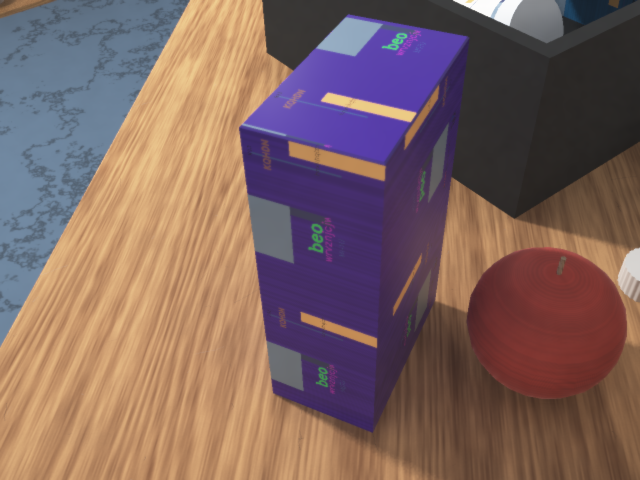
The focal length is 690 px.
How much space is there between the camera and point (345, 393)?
339 millimetres

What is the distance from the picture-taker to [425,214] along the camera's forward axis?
1.046 feet

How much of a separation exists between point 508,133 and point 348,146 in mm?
226

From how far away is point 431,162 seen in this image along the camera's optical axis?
0.299 metres

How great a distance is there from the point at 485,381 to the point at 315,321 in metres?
0.117

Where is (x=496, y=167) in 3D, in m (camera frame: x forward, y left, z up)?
(0.460, -0.117, 0.048)

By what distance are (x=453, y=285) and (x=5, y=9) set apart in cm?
215.4

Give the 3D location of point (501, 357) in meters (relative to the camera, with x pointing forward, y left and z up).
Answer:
(0.334, -0.088, -0.057)

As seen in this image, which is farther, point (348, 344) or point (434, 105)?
point (348, 344)

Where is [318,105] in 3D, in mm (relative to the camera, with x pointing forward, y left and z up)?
(262, 1, 51)

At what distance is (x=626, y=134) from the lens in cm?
50.5

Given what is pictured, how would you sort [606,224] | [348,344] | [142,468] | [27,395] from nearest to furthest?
[348,344], [142,468], [27,395], [606,224]

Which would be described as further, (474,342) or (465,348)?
(465,348)

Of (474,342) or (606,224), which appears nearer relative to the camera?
(474,342)

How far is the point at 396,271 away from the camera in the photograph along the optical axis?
297mm

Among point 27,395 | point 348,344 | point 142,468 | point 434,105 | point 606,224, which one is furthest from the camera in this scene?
point 606,224

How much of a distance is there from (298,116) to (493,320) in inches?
5.79

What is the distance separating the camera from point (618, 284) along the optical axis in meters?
0.422

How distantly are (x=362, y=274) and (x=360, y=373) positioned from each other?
0.219 ft

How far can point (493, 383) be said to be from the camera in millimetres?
372

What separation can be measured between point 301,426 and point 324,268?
0.366 ft

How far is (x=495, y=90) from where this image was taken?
430 millimetres

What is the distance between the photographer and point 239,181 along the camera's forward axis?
0.506m
